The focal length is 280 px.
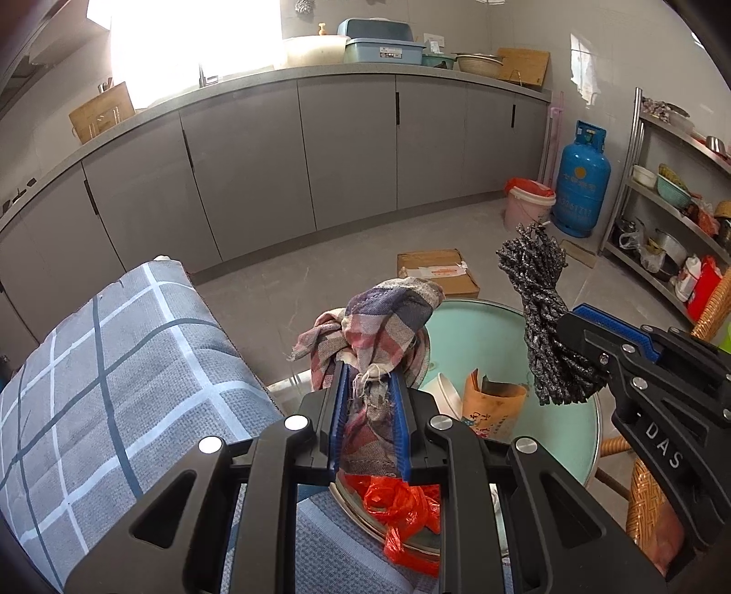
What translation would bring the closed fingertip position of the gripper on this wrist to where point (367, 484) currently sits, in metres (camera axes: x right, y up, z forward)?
(0.001, -0.086, 0.026)

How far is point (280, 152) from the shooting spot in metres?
0.90

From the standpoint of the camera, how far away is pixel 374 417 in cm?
10.6

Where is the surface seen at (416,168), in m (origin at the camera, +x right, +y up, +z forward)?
(0.237, 0.615, 1.206)

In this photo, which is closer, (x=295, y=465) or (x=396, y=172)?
(x=295, y=465)

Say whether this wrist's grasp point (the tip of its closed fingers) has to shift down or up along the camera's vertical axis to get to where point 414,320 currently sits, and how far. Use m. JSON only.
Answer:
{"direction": "up", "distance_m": 0.026}

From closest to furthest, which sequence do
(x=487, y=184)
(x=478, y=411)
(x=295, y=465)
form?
(x=295, y=465) → (x=478, y=411) → (x=487, y=184)

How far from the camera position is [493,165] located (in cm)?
138.8

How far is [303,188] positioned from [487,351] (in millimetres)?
989

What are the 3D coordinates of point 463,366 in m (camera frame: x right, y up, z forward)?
(0.105, -0.072, 0.287)

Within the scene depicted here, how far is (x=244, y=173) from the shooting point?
0.89 meters

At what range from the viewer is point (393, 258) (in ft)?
3.79

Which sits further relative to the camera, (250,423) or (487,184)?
(487,184)

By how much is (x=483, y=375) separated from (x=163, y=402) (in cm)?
30.4

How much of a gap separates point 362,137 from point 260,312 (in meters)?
0.79

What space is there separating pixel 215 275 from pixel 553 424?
1234 mm

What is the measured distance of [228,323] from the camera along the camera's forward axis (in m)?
0.94

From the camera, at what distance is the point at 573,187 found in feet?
3.64

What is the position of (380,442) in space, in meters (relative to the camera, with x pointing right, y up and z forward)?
(0.006, -0.058, 0.104)

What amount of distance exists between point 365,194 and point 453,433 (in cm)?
121.8

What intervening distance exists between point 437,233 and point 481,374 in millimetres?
1107

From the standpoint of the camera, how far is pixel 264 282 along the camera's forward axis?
3.558 feet

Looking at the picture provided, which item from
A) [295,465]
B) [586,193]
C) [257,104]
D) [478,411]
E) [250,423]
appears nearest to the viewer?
[295,465]

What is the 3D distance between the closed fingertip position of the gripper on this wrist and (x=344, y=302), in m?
0.86

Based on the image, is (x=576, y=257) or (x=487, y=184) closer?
(x=576, y=257)

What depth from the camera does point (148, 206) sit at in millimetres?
759

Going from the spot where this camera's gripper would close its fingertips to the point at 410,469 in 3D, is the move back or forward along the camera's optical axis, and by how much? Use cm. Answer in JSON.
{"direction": "back", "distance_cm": 6.5}
